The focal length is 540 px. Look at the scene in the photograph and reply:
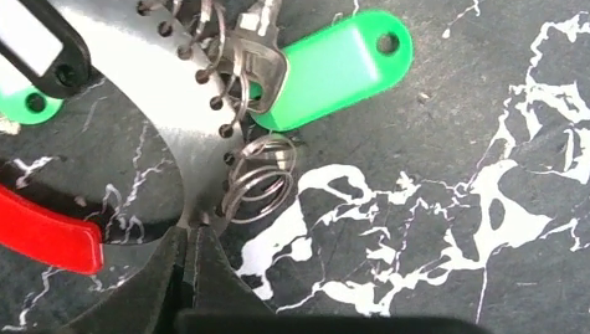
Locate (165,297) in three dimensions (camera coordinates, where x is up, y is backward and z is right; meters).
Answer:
(-0.022, -0.090, -0.022)

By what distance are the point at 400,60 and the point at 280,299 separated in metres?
0.085

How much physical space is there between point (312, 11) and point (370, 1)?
0.016m

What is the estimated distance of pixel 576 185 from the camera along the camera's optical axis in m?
0.169

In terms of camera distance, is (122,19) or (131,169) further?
(131,169)

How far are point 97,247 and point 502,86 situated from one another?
0.423ft

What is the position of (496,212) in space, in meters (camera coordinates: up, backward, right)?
(-0.014, -0.171, 0.059)

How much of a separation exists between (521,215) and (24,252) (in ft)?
0.502

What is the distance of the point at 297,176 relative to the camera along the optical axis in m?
0.167

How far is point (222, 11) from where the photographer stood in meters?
0.147

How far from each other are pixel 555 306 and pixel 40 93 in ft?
0.563

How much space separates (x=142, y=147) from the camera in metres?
0.165

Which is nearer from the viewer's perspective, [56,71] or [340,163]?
[56,71]

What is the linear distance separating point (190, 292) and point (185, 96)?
0.067 meters

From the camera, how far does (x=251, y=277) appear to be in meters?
0.177

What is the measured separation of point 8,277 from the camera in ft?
0.580

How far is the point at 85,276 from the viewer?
17.6cm

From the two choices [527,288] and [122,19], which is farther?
[527,288]

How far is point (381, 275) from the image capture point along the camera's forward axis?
176mm

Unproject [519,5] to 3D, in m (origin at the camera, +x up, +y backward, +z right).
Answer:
(0.044, -0.155, 0.060)

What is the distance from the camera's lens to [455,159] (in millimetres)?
167
